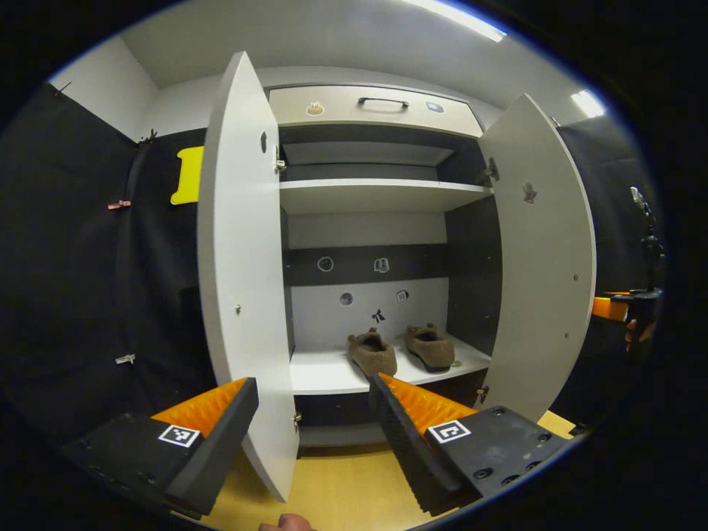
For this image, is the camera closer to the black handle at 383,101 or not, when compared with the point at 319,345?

Yes

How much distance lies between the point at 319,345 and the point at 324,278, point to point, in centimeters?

23.7 cm

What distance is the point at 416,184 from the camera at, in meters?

0.437 m

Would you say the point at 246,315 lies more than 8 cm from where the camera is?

Yes

